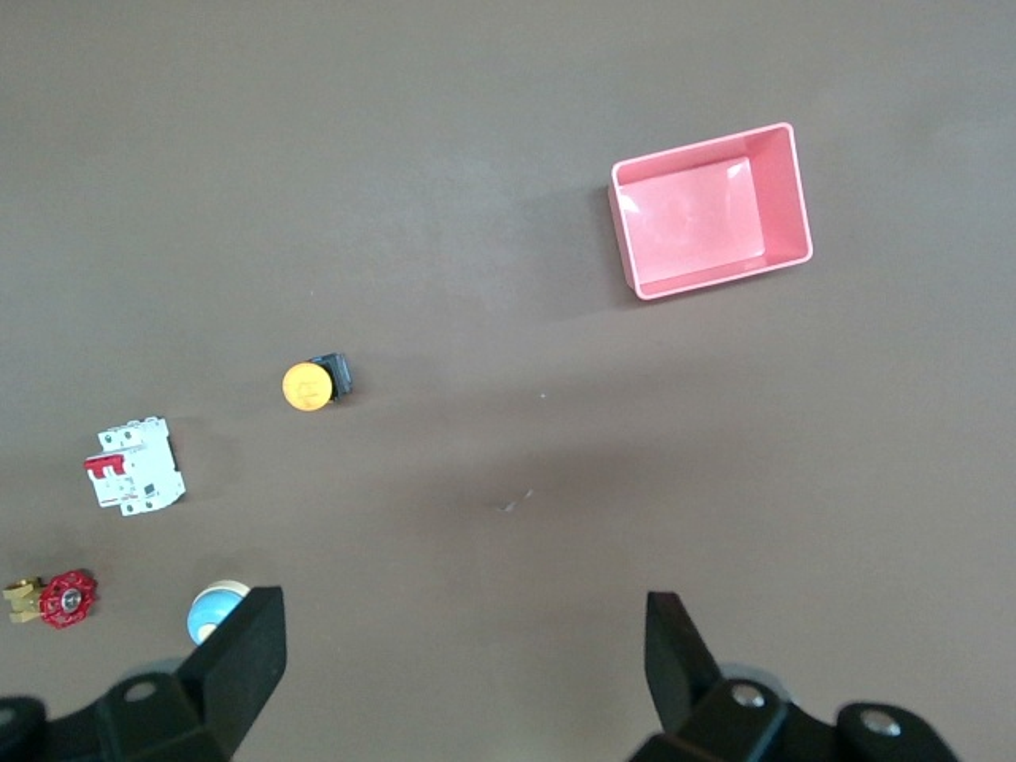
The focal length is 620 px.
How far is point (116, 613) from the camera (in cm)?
59.9
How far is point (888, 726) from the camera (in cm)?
9.4
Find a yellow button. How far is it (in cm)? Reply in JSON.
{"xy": [308, 381], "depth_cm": 49.3}
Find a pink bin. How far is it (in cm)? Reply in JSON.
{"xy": [710, 213], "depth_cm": 54.6}
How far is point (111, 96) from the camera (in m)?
0.526
